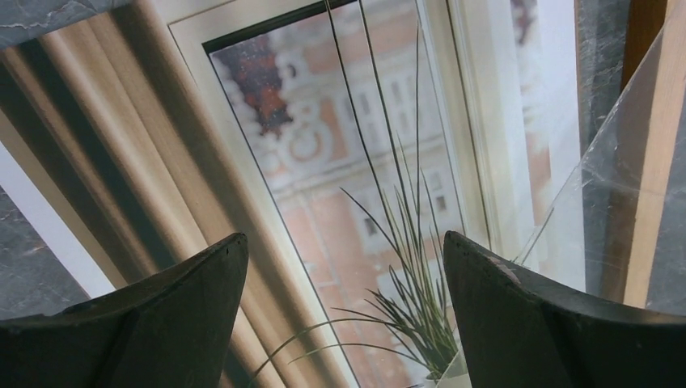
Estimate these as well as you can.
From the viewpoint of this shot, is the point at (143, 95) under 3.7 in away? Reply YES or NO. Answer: NO
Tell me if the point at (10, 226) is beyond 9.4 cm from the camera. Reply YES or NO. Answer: YES
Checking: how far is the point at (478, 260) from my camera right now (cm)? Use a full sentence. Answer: In camera coordinates, the point at (478, 260) has a depth of 10.8 cm.
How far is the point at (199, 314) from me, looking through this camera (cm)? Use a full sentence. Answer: The distance between the lens and the point at (199, 314) is 9.9 cm.
